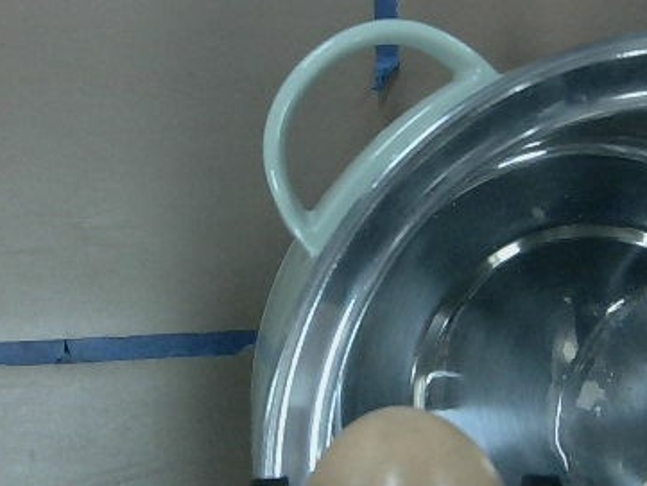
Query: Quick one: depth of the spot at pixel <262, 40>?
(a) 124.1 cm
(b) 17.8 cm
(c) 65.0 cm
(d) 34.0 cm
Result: d
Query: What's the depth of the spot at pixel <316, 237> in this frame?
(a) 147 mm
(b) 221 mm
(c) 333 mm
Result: b
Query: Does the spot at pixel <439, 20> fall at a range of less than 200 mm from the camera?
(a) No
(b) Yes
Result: a
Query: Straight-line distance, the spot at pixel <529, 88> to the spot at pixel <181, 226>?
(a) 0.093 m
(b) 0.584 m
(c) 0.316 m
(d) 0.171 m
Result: d
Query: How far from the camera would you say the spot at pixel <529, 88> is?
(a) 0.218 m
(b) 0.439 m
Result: a
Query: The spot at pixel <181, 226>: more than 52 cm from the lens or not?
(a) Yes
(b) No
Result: b
